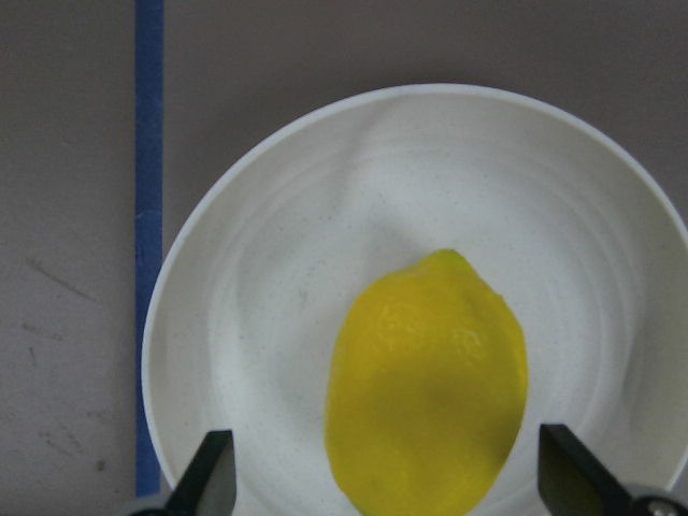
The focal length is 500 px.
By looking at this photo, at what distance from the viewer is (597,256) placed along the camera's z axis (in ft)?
0.606

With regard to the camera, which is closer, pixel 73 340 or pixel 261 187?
pixel 261 187

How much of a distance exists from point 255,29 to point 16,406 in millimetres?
173

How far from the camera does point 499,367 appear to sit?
5.33 inches

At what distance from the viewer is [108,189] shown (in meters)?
0.185

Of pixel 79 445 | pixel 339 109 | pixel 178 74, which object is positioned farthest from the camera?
pixel 79 445

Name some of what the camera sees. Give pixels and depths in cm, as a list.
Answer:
- lemon (428, 386): 13.6 cm
- shallow white plate (269, 269): 18.5 cm

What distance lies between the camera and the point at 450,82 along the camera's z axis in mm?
181

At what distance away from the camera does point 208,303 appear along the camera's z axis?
18.1 cm

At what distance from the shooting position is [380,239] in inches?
7.32

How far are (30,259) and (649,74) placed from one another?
0.789 feet

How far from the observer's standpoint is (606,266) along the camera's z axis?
0.185 metres

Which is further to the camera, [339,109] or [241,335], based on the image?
[241,335]

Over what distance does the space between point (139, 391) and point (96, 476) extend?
4.2 centimetres

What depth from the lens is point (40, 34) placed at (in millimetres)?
175

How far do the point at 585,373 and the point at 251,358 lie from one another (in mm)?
131

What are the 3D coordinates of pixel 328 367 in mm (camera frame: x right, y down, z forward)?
(-7, 42, 194)

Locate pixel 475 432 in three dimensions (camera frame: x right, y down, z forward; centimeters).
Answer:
(3.5, 4.7, 13.5)
